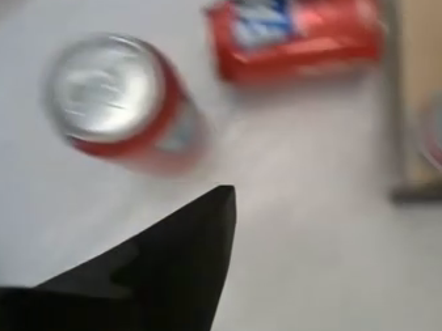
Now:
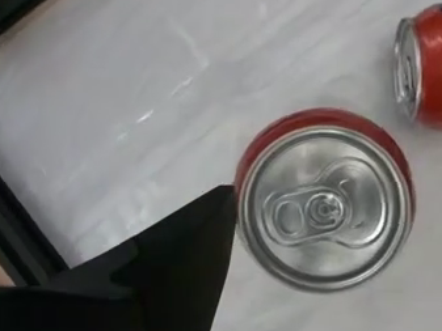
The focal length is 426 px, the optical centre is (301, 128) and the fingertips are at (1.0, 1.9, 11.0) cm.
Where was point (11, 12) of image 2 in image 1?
out of view
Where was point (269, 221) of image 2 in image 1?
[67, 99]
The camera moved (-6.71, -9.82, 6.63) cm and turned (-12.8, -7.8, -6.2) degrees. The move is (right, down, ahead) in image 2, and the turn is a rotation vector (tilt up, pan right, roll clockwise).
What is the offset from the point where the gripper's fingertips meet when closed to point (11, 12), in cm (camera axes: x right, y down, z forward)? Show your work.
Match in image 1: out of view, so can't triangulate
Estimated depth ≈ 24.7 cm
Right of the camera ≈ -17.1 cm
Down from the camera ≈ -6.9 cm
From the fingertips = (right, down, depth) − fingertips = (-17.1, -6.9, 24.7) − (1.0, 1.9, 11.0) = (-18.1, -8.8, 13.7) cm
Between the fingers? no
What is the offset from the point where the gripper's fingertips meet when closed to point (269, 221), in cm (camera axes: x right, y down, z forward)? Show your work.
Match in image 1: (67, 99)
Lens distortion: small
Without the rotation = (67, 99) rotated by (12.8, 7.8, 6.2) degrees = (138, -17)
Shift in y = -17 − 221 = -238 px
Pixels from centre = -17 − 128 = -145 px
Depth = (focal length × move down − pixels from centre × move ahead) / shift = (426 × (-9.82) − (-145) × 6.63) / (-238) = (-4183.32 − (-961.35)) / (-238) = -3221.97 / (-238) = 13.5 cm
Right of the camera = (x − centre x) × depth / focal length = (269 − 301) × 13.5 / 426 = -1.0 cm
Down from the camera = (y − centre y) × depth / focal length = (221 − 128) × 13.5 / 426 = 2.9 cm
From the fingertips = (right, down, depth) − fingertips = (-1.0, 2.9, 13.5) − (1.0, 1.9, 11.0) = (-2.0, 1.0, 2.5) cm
Between the fingers? no
